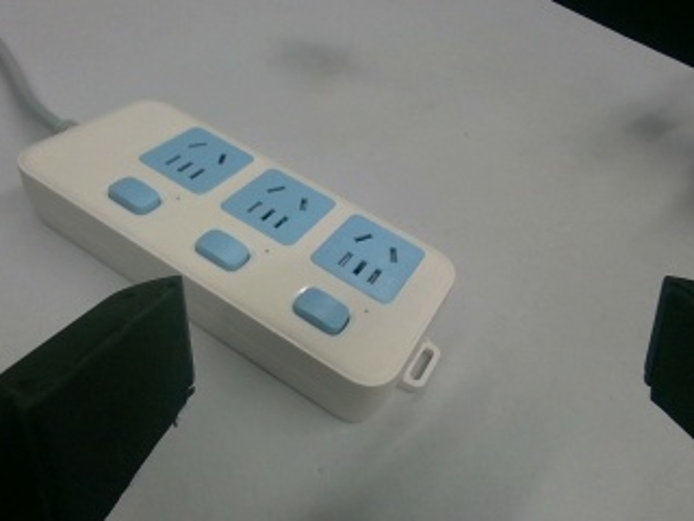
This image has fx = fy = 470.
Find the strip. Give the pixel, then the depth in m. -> (239, 250), 0.168 meters
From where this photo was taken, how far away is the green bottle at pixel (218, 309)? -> No green bottle in view
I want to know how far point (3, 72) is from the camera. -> Approximately 0.265 meters
